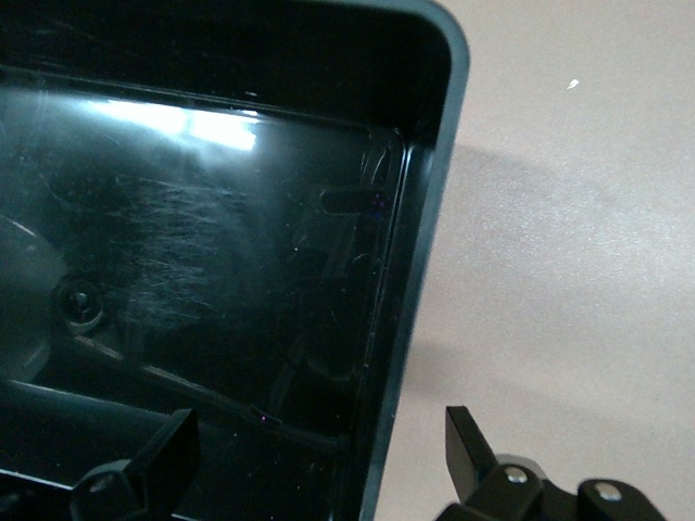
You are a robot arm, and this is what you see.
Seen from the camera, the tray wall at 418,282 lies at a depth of 11 centimetres.
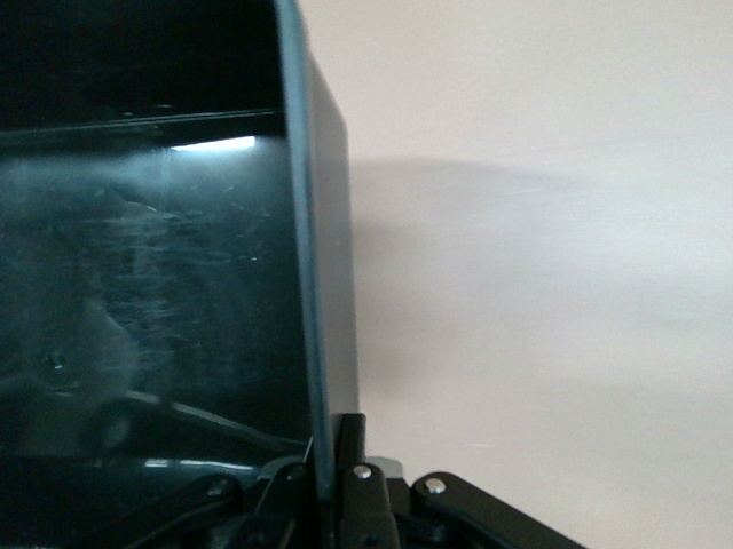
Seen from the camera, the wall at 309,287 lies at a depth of 10 centimetres.
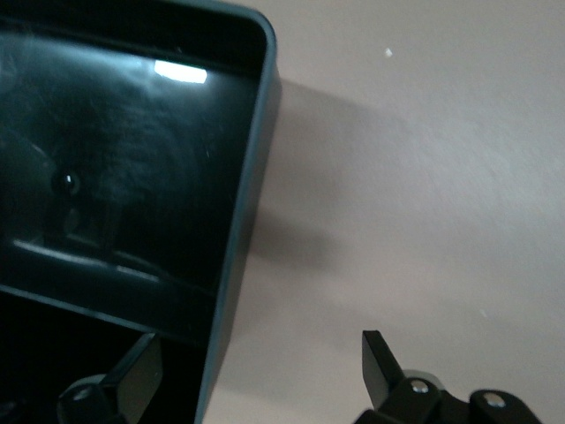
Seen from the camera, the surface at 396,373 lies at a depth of 11 centimetres.
